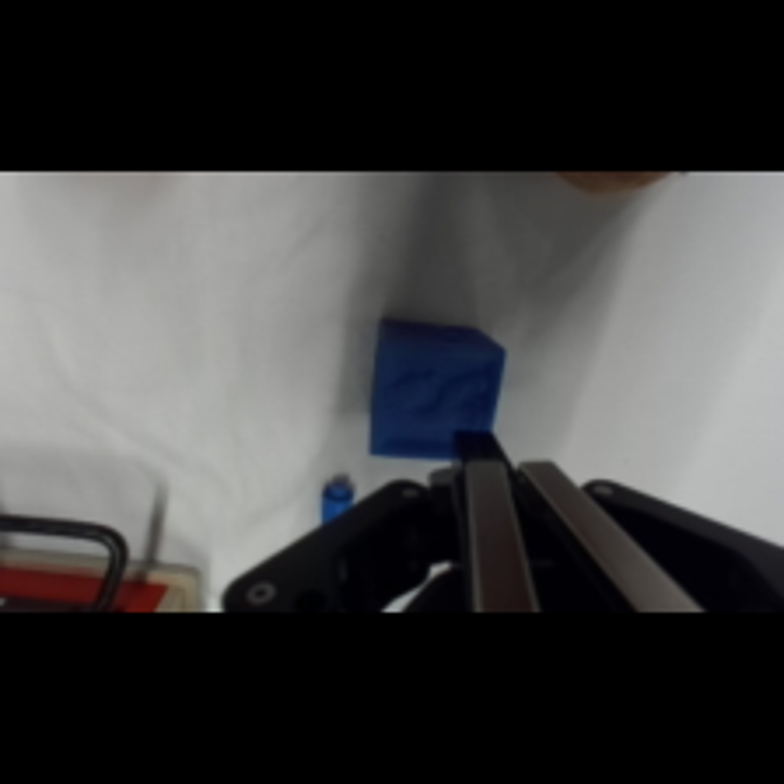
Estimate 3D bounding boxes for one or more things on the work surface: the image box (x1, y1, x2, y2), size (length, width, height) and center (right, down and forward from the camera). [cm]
- blue cube: [371, 322, 508, 462], [5.6, 5.5, 5.5], [1.9, -0.4, 20.5] cm

